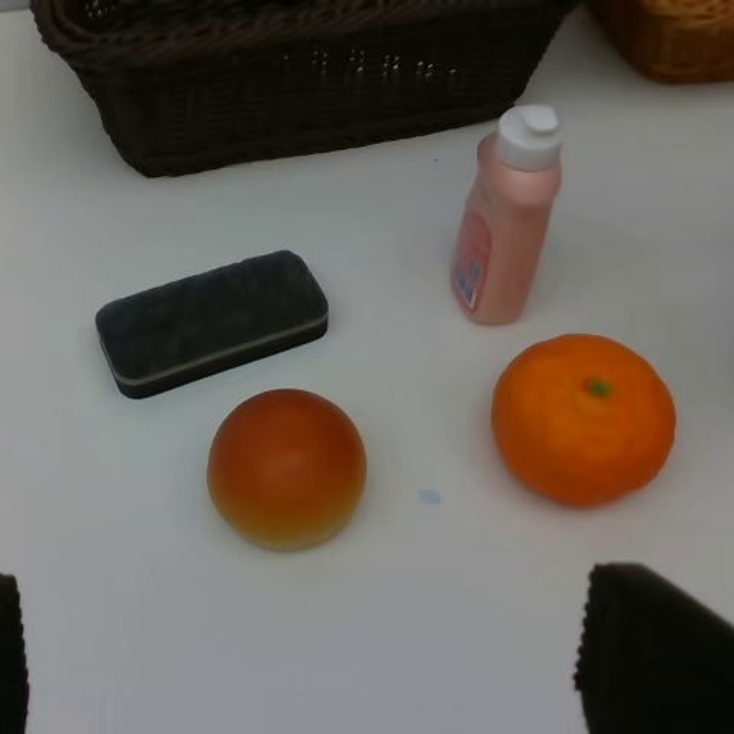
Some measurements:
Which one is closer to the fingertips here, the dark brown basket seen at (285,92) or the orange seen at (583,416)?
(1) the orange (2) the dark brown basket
(1)
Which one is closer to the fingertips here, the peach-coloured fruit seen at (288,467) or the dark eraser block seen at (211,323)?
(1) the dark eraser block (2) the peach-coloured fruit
(2)
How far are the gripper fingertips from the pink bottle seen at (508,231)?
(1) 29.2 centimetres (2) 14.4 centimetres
(1)
